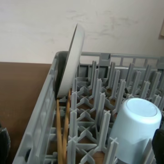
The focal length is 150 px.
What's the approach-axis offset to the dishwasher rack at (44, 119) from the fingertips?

About 130 millimeters.

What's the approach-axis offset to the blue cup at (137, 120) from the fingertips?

About 91 millimeters.

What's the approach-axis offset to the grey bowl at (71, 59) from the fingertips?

About 204 millimeters.

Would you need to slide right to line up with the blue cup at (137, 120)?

Yes.

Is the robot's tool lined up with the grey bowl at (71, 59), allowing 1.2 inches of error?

Yes.

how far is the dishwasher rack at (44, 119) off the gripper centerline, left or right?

Left: 60 millimeters.

